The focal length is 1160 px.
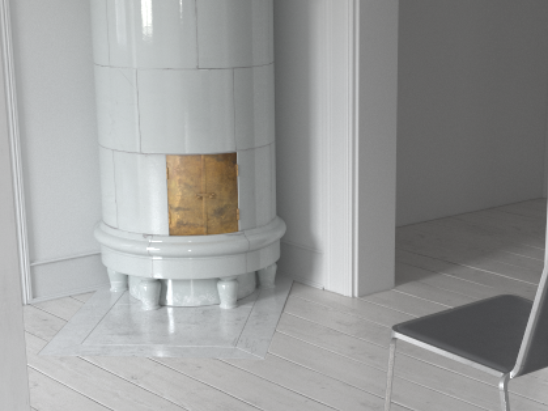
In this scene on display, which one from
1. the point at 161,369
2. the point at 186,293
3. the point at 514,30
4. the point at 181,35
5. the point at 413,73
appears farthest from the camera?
the point at 514,30

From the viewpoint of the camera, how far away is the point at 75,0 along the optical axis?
470cm

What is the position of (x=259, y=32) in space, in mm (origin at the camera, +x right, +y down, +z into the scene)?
(-50, -658, 4522)

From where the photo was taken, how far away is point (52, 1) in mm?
4650

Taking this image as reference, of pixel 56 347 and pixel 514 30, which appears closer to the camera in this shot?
pixel 56 347

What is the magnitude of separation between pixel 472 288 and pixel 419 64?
151 cm

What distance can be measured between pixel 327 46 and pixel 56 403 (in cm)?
183

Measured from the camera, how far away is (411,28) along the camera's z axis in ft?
19.2

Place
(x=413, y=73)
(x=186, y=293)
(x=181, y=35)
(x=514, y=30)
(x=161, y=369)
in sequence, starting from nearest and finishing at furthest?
1. (x=161, y=369)
2. (x=181, y=35)
3. (x=186, y=293)
4. (x=413, y=73)
5. (x=514, y=30)

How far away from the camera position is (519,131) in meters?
6.52

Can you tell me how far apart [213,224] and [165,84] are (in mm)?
561

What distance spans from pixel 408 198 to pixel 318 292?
4.46ft

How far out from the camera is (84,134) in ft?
15.8

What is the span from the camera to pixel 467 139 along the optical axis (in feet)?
20.5

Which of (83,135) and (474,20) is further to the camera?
(474,20)

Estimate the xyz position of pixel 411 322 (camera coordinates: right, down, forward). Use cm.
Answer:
(35, 30, 294)

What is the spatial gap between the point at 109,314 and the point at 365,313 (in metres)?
1.00

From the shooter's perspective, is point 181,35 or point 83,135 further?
point 83,135

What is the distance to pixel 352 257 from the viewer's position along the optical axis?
187 inches

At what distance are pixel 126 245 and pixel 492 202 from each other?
8.63 ft

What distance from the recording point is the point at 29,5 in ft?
15.1

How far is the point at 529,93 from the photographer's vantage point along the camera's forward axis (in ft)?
21.4

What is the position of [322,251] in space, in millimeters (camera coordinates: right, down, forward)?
(204, 195, 4875)
